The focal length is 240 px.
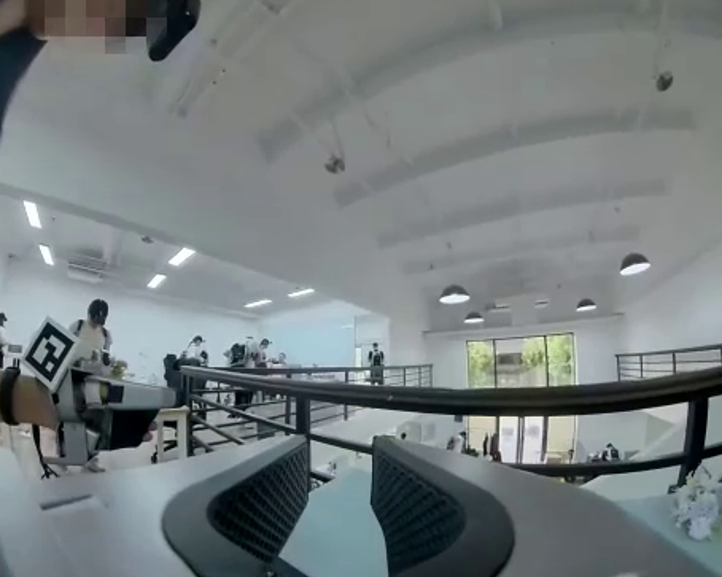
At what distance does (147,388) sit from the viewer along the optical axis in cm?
18.3

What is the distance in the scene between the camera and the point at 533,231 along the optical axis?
3.756 meters

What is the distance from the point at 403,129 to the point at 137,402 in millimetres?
2995

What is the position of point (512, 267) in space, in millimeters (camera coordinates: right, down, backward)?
(3182, -496, -4657)

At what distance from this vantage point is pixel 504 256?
14.055 feet

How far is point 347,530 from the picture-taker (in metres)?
0.334

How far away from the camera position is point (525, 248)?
411.2 centimetres

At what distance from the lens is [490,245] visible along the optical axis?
14.194 feet

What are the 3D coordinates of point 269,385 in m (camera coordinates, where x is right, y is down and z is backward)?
(-0.450, 0.471, -1.061)

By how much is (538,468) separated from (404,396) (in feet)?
1.490

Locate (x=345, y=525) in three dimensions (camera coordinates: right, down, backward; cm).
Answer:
(-2.4, 48.1, -35.1)

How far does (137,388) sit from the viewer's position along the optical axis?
17.6cm

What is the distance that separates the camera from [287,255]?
316.0 centimetres

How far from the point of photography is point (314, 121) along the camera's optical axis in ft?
7.438
